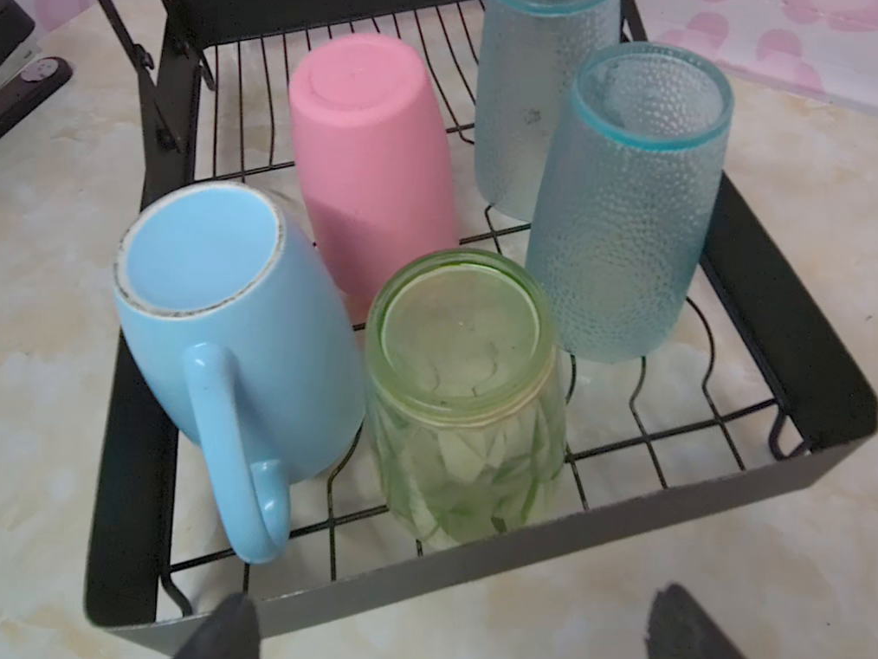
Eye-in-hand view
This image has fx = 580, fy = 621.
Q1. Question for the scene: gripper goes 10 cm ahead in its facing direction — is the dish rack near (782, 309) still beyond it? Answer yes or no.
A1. yes

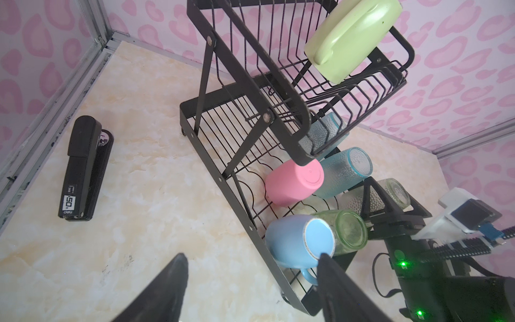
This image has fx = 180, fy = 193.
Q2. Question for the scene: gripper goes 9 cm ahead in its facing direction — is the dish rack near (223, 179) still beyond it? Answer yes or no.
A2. yes

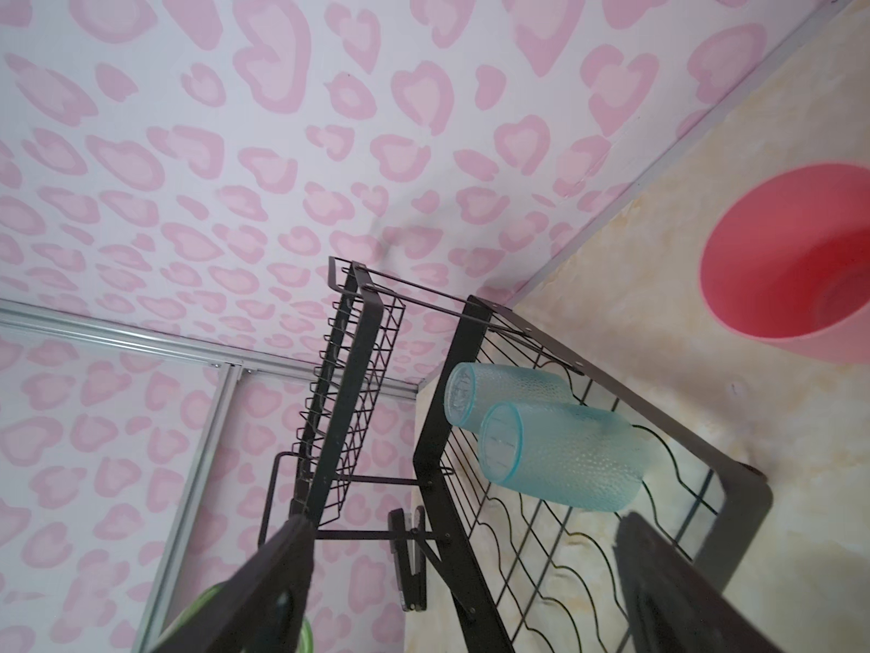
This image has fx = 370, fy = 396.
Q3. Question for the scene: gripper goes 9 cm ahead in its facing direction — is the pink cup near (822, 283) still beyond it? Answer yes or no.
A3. yes

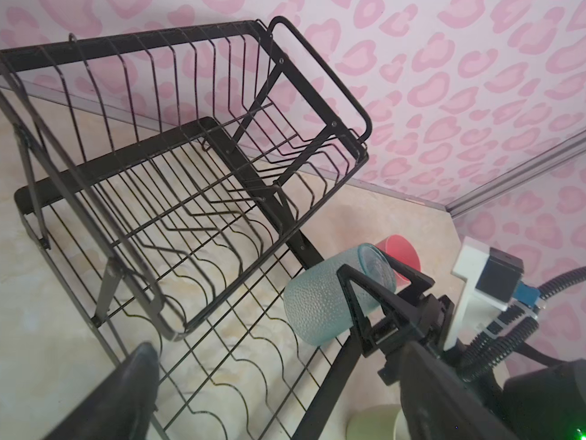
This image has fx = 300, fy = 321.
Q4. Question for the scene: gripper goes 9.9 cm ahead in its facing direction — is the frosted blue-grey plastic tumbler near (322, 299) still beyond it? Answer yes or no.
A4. yes

